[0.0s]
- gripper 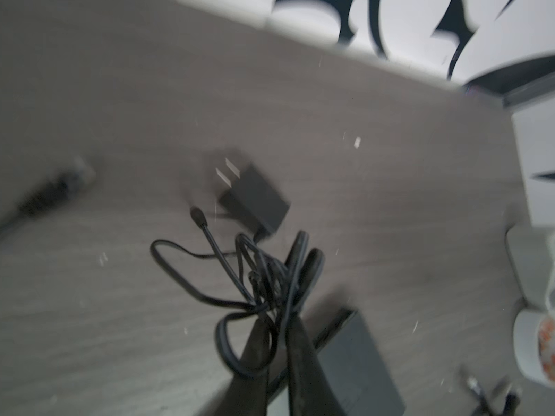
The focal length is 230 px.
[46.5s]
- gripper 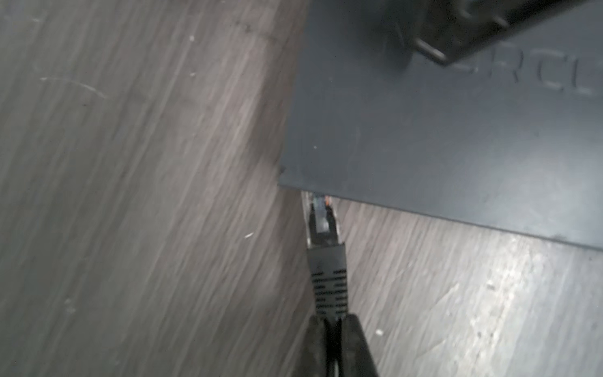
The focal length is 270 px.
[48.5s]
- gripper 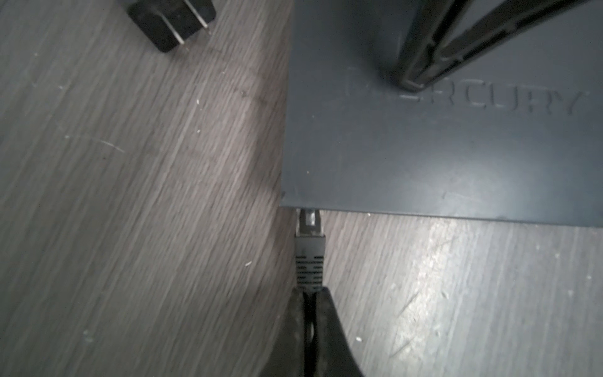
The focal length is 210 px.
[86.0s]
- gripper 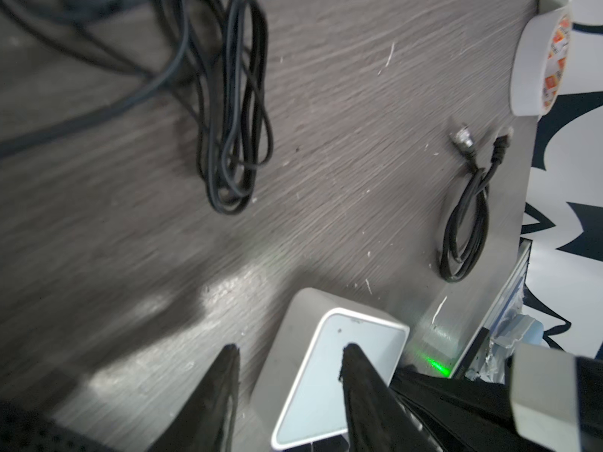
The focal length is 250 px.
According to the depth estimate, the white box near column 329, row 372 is 135 millimetres from the camera.
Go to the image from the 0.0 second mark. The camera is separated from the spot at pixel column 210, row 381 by 182 millimetres.
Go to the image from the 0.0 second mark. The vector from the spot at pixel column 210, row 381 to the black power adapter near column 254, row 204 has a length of 132 millimetres.
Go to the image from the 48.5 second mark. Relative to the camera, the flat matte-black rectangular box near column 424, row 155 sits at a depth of 94 millimetres.
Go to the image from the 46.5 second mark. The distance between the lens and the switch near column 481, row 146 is 85 millimetres.
